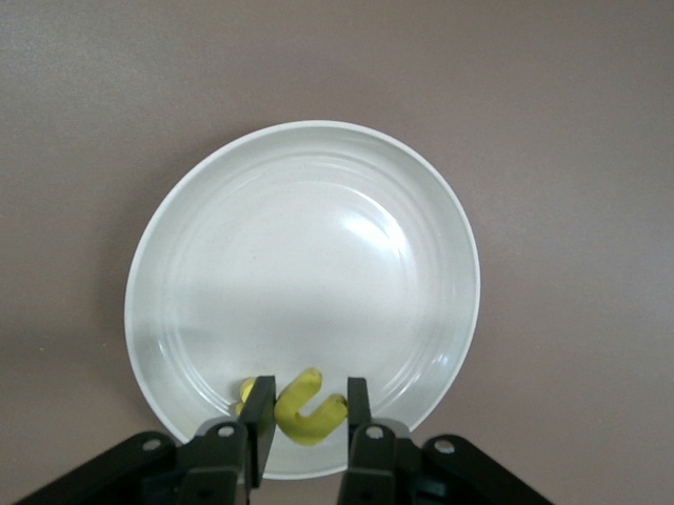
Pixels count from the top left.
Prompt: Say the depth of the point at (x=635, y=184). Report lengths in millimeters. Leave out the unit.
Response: 321

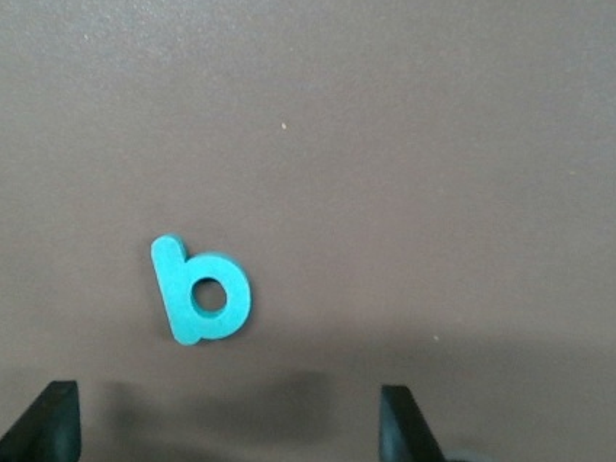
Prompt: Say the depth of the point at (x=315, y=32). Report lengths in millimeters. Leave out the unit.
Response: 162

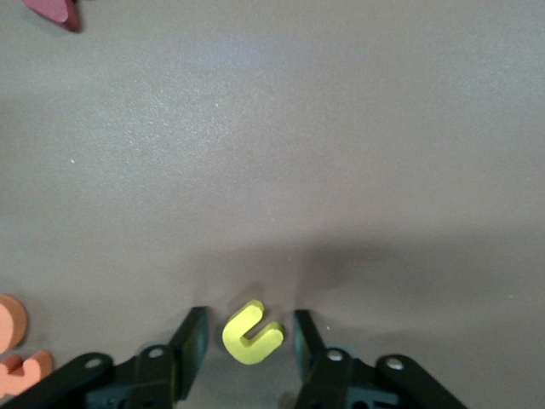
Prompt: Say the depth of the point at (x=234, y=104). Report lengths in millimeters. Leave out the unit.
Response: 152

